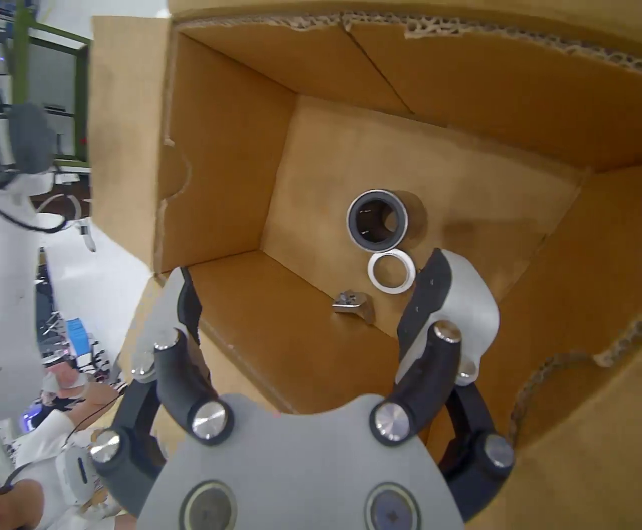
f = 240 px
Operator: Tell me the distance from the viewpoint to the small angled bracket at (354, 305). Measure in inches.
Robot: 10.8 inches
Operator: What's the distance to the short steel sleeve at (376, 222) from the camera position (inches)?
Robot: 9.2 inches
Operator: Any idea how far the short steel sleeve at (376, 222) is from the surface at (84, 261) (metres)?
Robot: 4.135 metres
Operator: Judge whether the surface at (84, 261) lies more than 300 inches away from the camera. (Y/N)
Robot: N
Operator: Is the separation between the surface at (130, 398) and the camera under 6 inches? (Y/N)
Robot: Y
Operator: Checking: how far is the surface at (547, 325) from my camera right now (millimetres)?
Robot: 117 millimetres
